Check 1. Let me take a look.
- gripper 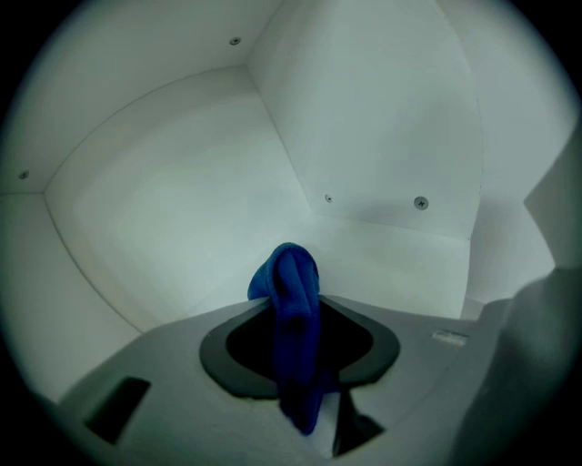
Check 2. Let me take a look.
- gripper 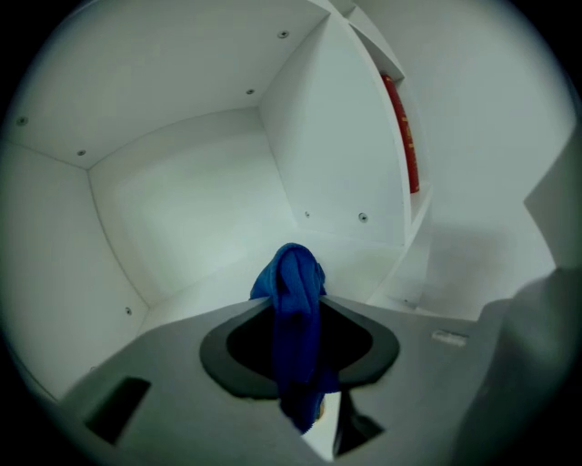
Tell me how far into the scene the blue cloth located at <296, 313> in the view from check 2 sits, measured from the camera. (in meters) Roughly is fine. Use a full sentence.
The camera sees the blue cloth located at <296, 313> in the view from check 2 at a depth of 0.09 meters.

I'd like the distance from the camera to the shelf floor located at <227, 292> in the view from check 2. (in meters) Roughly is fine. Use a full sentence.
Relative to the camera, the shelf floor located at <227, 292> in the view from check 2 sits at a depth of 0.19 meters.

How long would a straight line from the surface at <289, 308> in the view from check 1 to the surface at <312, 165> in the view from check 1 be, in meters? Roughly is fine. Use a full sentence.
The vector from the surface at <289, 308> in the view from check 1 to the surface at <312, 165> in the view from check 1 has a length of 0.19 meters.

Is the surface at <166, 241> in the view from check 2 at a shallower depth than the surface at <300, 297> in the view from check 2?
no

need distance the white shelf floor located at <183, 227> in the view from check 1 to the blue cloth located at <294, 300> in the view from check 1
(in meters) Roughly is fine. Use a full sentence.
The vector from the white shelf floor located at <183, 227> in the view from check 1 to the blue cloth located at <294, 300> in the view from check 1 has a length of 0.17 meters.

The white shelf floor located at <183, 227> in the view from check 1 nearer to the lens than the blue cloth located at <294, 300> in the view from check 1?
no

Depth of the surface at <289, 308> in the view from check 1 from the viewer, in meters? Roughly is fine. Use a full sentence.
The distance between the camera and the surface at <289, 308> in the view from check 1 comes out to 0.09 meters.

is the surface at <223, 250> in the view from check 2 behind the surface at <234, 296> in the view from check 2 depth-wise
yes

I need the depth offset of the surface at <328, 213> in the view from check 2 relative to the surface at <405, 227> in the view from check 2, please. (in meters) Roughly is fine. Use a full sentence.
Relative to the camera, the surface at <328, 213> in the view from check 2 is deeper than the surface at <405, 227> in the view from check 2 by 0.10 meters.

